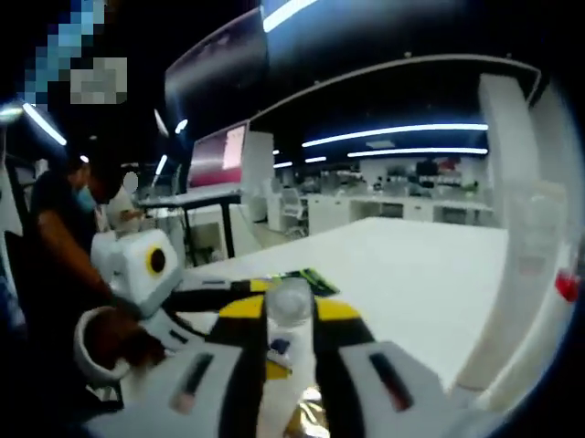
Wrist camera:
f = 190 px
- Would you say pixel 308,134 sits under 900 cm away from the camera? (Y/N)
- Y
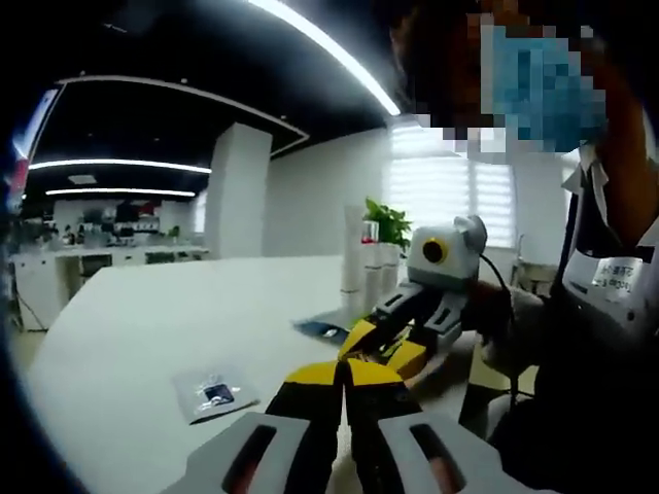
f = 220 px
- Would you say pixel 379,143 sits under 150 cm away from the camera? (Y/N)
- N
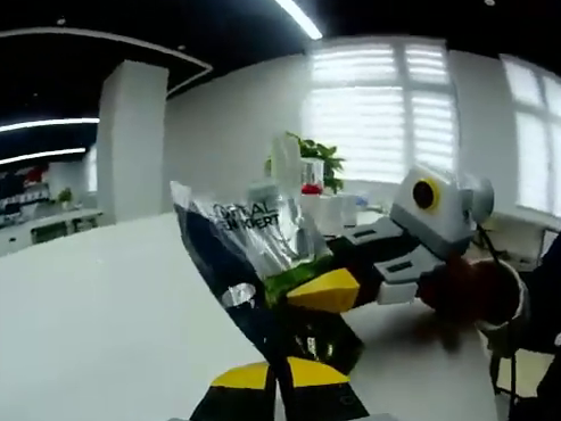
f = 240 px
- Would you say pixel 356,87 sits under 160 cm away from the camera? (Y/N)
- N
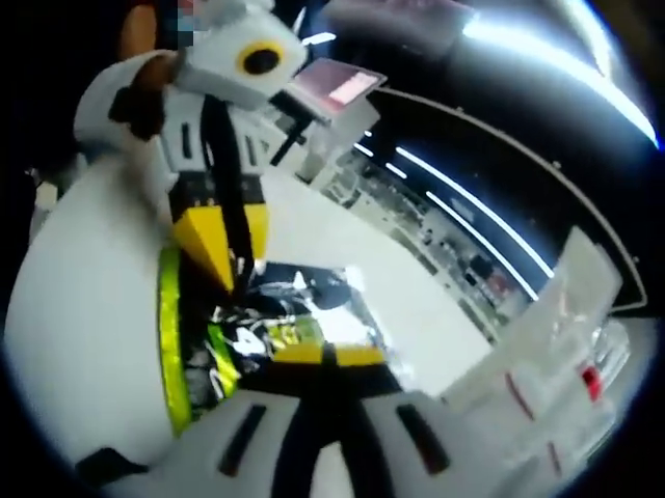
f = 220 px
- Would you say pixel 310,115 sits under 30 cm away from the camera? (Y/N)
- N
